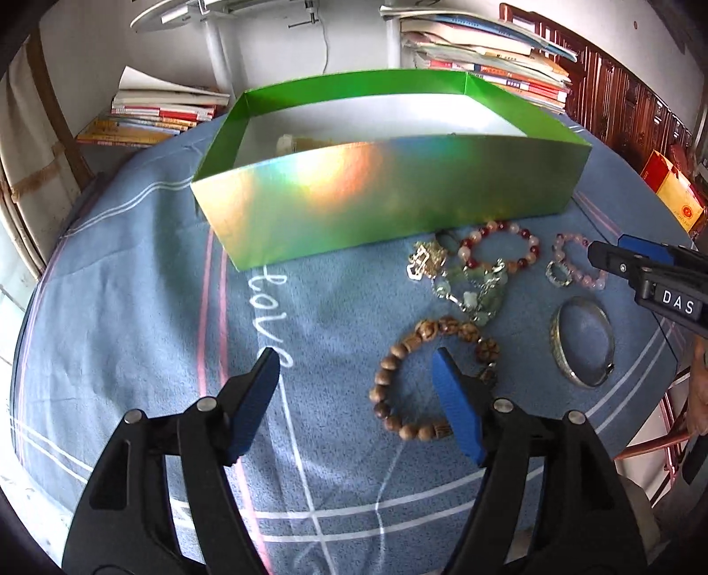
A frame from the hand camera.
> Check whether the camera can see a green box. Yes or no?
yes
